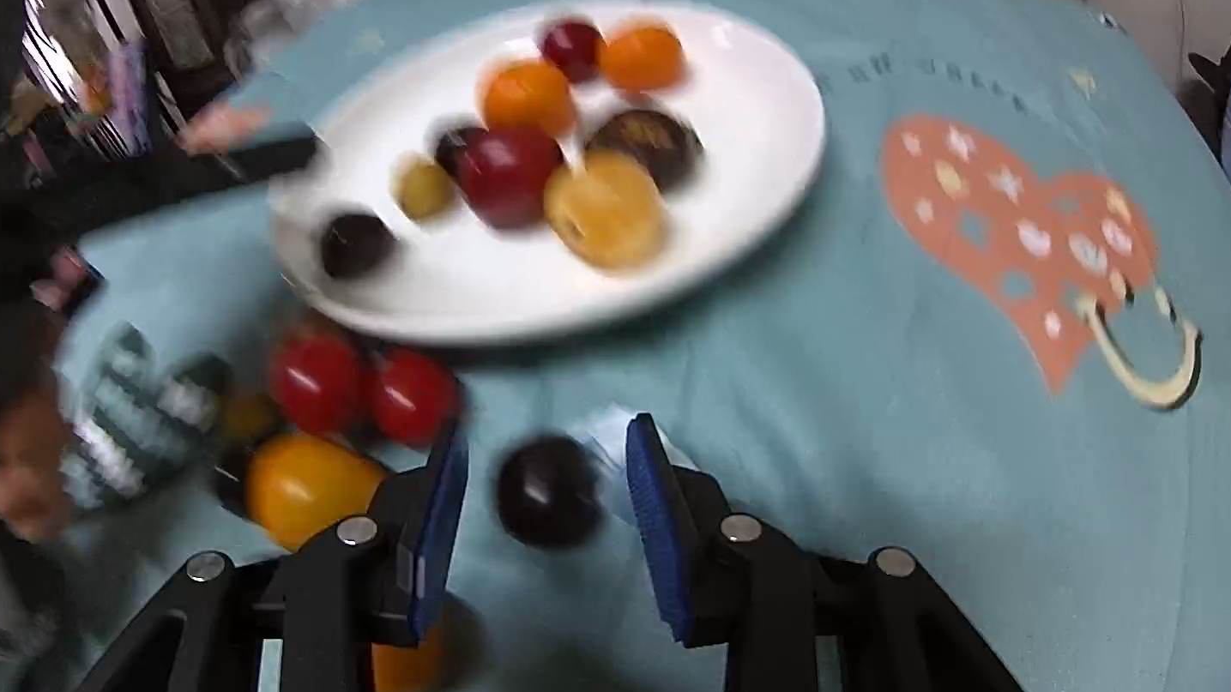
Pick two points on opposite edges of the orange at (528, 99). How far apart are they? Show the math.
True size ~ 4.1 cm
Opposite edges: (482, 99), (571, 99)
Apparent size = 571 - 482 = 89 px
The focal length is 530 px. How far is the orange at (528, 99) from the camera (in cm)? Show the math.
Depth = focal length * true size / apparent size = 530 * 4.1 / 89 = 24.4 cm
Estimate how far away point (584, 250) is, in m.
0.18
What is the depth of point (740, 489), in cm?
12.8
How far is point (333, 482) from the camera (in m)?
0.13
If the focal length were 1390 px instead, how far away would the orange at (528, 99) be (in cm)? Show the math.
Depth = focal length * true size / apparent size = 1390 * 4.1 / 89 = 64.0 cm
